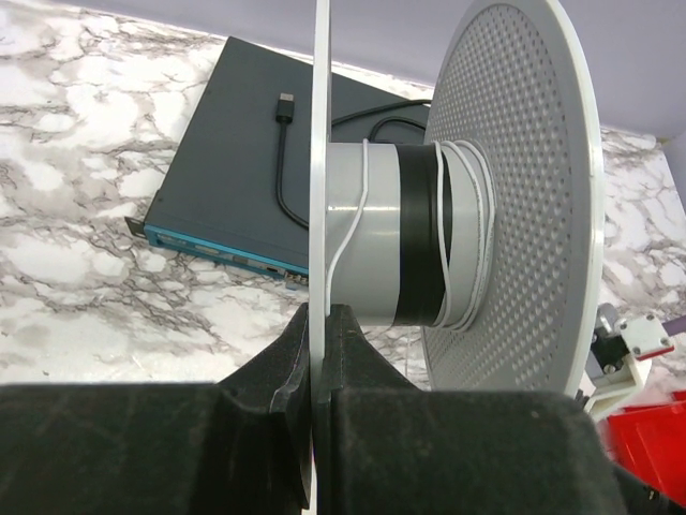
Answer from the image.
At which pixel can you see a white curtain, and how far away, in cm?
No white curtain in view.
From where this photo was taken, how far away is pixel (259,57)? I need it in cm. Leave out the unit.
53.7
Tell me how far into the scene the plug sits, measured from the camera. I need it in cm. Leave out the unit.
50.2
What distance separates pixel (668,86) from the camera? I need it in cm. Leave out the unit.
67.8
